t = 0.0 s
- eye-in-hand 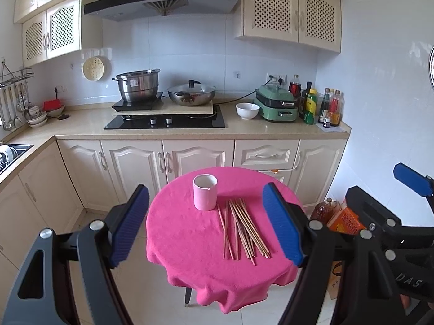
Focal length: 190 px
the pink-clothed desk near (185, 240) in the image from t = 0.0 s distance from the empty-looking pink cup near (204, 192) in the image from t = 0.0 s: 0.165 m
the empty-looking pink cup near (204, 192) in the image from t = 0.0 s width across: 0.076 m
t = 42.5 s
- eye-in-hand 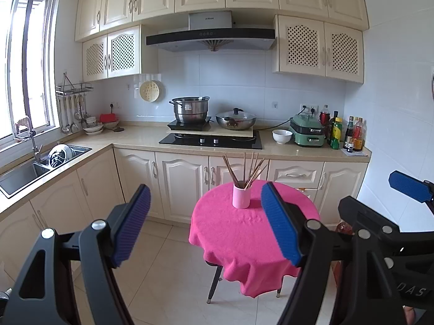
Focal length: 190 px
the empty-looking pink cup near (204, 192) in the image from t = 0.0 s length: 0.130 m
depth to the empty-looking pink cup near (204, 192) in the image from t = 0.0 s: 0.586 m
